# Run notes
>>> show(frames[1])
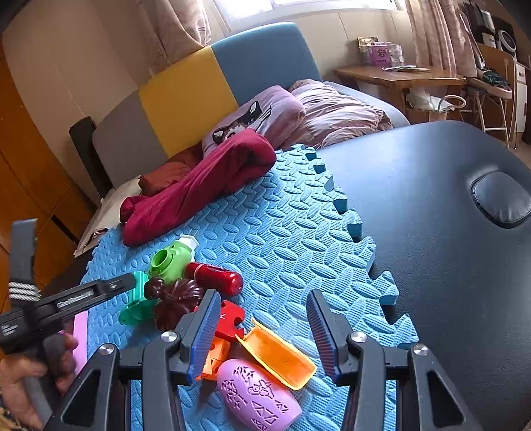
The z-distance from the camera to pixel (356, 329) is 0.148 meters.
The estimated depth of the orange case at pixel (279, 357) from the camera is 0.134 meters.
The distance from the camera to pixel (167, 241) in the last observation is 0.325 meters.
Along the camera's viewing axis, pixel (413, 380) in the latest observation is 0.044 meters out.
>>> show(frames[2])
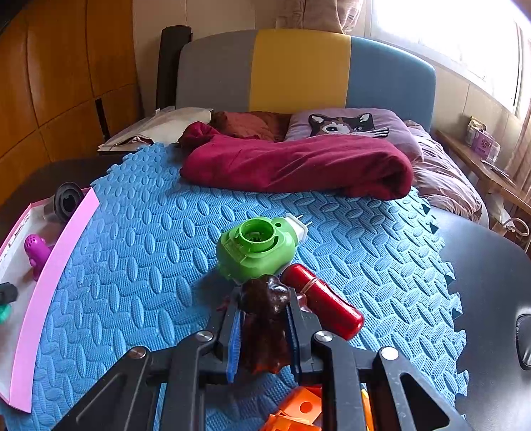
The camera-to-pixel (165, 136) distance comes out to 0.542 meters.
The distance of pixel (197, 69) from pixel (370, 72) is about 0.711 meters.
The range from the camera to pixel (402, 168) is 0.219 meters.
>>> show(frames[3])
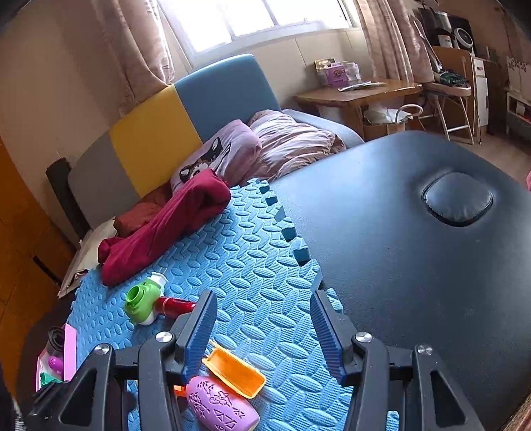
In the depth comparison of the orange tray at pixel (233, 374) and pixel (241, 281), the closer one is the orange tray at pixel (233, 374).
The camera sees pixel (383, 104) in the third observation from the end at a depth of 0.503 meters.
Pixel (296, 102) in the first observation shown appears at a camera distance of 0.512 meters.
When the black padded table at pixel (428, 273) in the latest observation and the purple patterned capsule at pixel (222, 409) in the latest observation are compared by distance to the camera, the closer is the purple patterned capsule.
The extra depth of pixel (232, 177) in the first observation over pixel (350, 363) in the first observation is 0.267 meters.
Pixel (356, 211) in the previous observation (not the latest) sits 0.256 meters from the camera.
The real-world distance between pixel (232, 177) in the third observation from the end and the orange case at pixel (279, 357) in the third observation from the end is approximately 0.259 meters.
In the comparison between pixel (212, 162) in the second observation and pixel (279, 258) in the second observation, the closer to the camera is pixel (279, 258) in the second observation.
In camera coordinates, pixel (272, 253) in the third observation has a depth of 0.272 meters.
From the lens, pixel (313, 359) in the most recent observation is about 0.155 meters away.
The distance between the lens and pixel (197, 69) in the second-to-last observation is 0.787 meters.
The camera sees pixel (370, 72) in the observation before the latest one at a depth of 0.627 meters.
